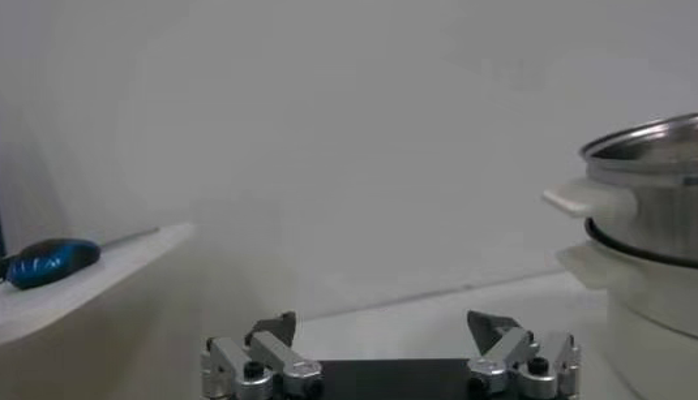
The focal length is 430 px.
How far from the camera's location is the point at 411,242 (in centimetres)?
66.6

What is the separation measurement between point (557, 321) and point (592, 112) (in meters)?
0.31

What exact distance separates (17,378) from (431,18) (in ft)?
3.03

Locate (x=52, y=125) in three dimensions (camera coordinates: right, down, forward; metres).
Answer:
(-0.458, -0.114, 0.674)

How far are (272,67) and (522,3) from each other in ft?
1.19

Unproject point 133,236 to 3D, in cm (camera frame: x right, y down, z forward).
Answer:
(-30.3, 5.2, 60.7)

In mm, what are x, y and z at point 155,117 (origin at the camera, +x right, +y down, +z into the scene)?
(-292, -124, 660)

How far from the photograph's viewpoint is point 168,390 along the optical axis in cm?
74.2

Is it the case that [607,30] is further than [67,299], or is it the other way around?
[607,30]

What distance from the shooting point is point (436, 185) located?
2.127 ft

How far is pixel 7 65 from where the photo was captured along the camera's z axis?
66.6cm

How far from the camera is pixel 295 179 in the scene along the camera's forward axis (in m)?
0.66

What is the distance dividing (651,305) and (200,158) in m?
0.59

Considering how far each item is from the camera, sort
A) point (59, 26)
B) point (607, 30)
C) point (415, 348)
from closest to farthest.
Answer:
point (415, 348) < point (607, 30) < point (59, 26)

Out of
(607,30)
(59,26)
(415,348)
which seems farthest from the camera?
(59,26)

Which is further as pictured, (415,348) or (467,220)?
(467,220)

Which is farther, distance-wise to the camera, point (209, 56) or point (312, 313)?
point (312, 313)

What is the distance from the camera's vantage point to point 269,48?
2.073 ft

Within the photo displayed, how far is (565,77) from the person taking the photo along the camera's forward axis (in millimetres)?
608

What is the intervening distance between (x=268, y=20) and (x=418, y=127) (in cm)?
26.4

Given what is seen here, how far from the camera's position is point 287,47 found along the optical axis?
63.0 centimetres

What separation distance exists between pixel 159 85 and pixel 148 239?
9.50 inches

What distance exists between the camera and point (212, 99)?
650 millimetres
